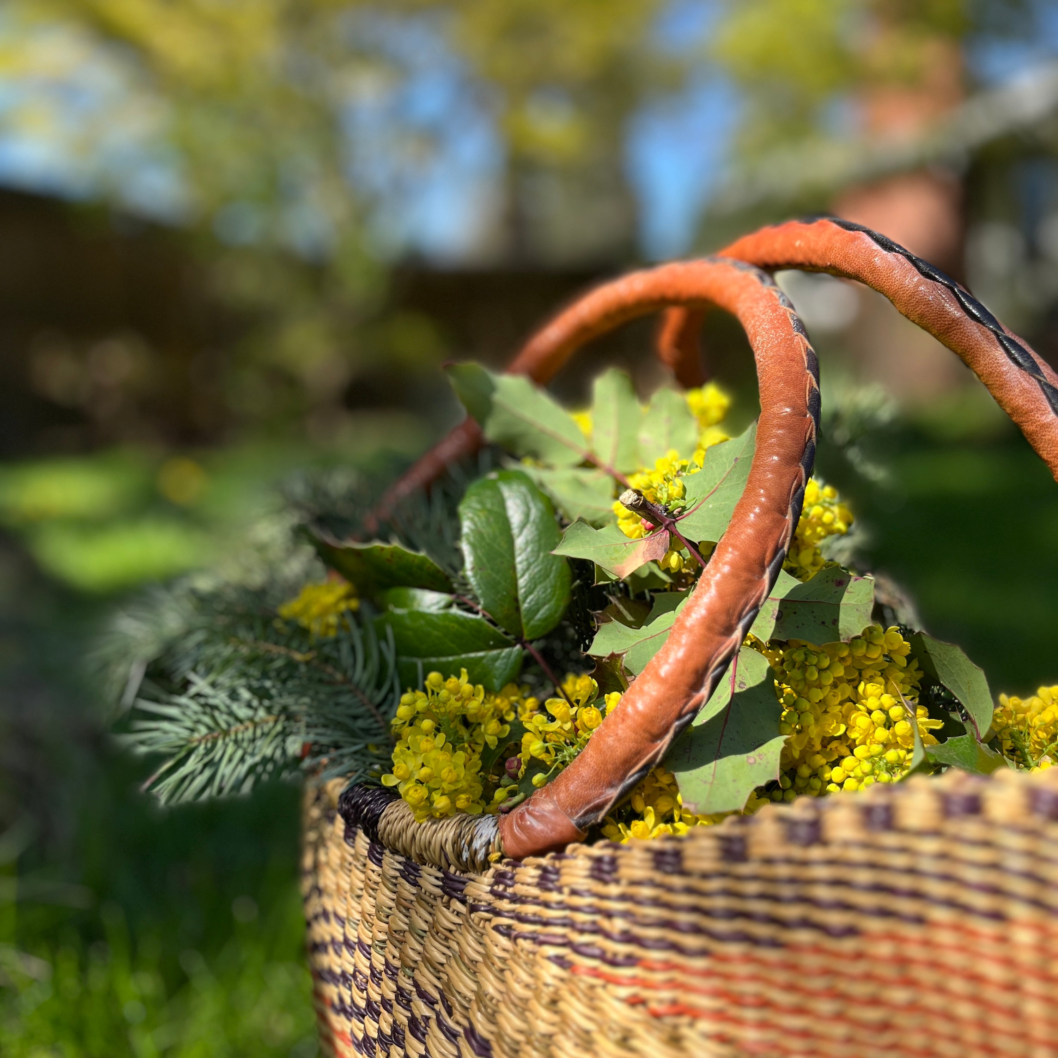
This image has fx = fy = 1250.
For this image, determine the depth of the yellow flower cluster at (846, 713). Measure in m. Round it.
0.44 m
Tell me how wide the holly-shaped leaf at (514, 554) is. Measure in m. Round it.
0.04 m
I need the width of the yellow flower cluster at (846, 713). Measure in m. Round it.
0.07 m
